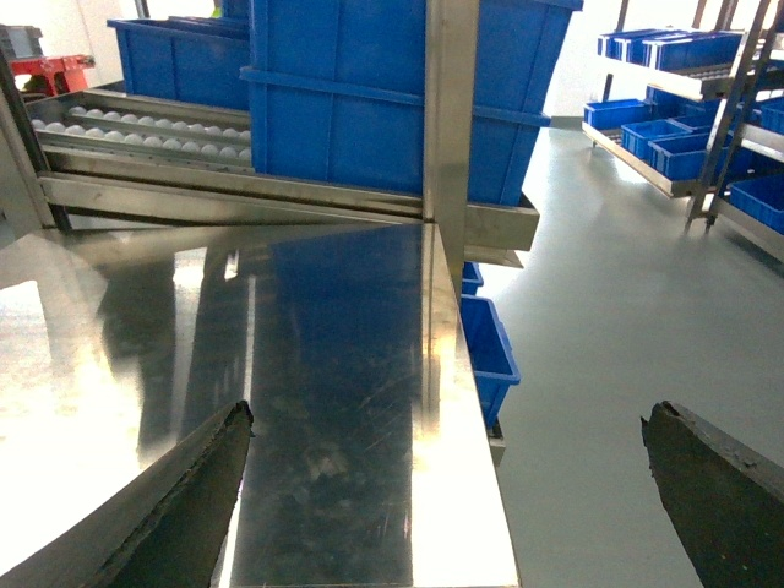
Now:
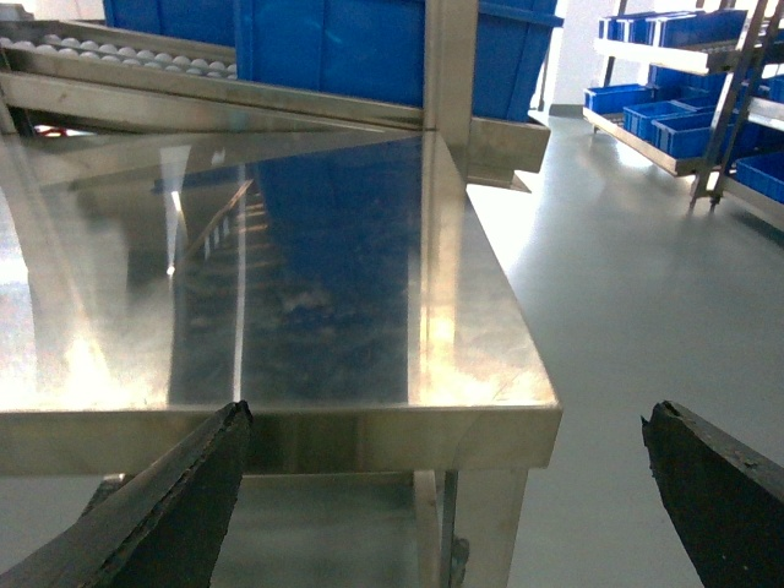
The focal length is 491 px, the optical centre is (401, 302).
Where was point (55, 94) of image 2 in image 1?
[91, 194]
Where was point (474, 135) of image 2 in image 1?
[470, 219]
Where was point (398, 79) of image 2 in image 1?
[400, 169]
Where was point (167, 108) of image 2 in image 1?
[190, 203]
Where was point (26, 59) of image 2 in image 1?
[63, 159]
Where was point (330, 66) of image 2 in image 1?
[337, 158]
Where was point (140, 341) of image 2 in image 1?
hidden
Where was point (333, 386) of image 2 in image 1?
[352, 568]
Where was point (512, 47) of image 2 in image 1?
[504, 142]
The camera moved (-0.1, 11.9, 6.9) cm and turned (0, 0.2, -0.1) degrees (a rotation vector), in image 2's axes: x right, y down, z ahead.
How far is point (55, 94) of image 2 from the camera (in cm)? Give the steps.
In image 1: (91, 194)
Lens distortion: small
Corrected for the turn = (91, 194) rotated by (0, -0.2, 0.1) degrees = (89, 193)
Shift in y = 193 - 94 = 99 px
Pixels from centre = 193 - 302 = -109 px
Depth = (focal length * move down - pixels from centre * move ahead) / shift = (491 * 11.9 - (-109) * 6.9) / 99 = (5842.9 - (-752.1)) / 99 = 6595 / 99 = 66.6 cm
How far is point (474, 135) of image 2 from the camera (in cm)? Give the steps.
In image 1: (470, 219)
Lens distortion: small
Corrected for the turn = (470, 219) rotated by (0, -0.2, 0.1) degrees = (468, 219)
Shift in y = 219 - 135 = 84 px
Pixels from centre = 219 - 302 = -83 px
Depth = (focal length * move down - pixels from centre * move ahead) / shift = (491 * 11.9 - (-83) * 6.9) / 84 = (5842.9 - (-572.7)) / 84 = 6415.6 / 84 = 76.4 cm
